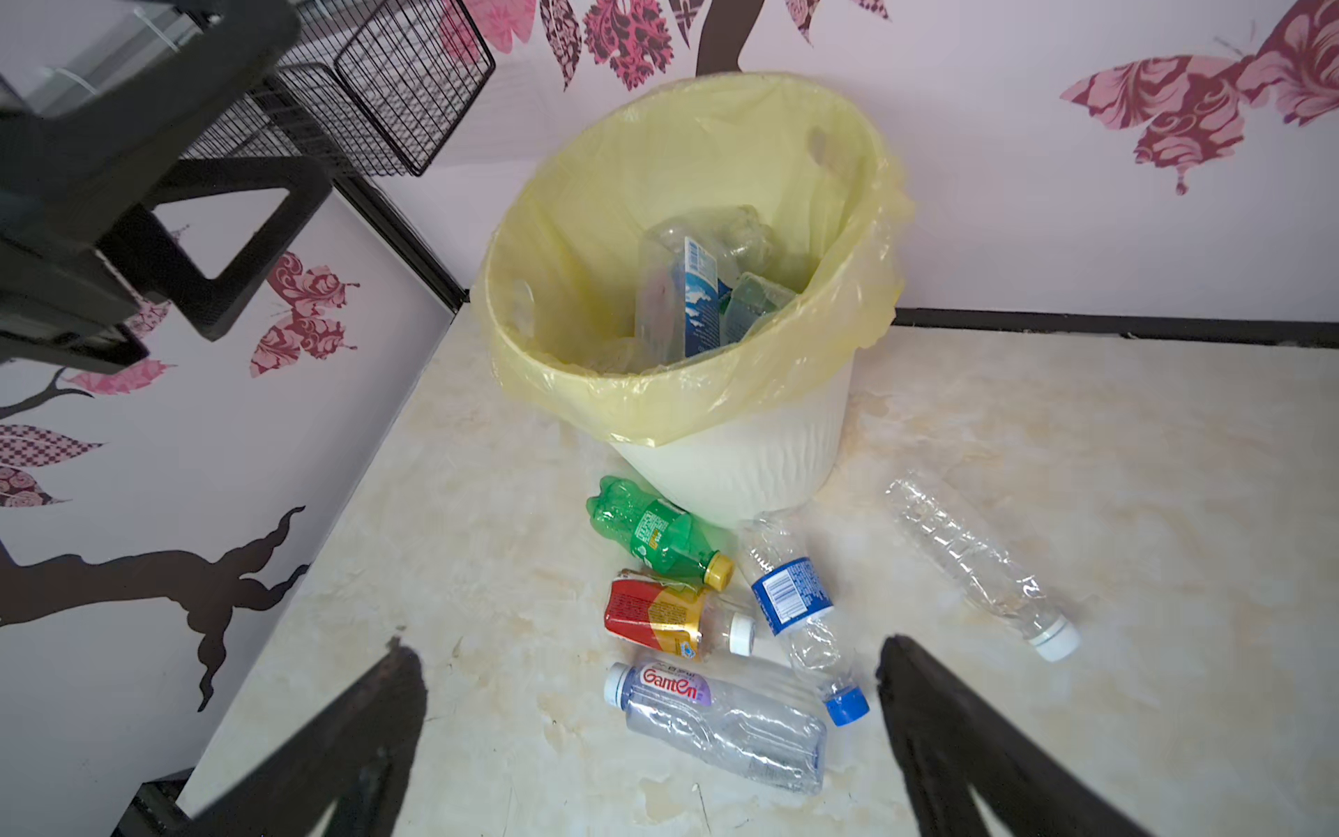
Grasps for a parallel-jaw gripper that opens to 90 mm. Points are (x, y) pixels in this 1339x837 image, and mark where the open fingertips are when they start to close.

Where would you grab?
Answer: [[1009, 609], [1087, 647]]

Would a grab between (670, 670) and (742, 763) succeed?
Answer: No

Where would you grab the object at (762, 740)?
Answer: [[699, 773], [720, 664]]

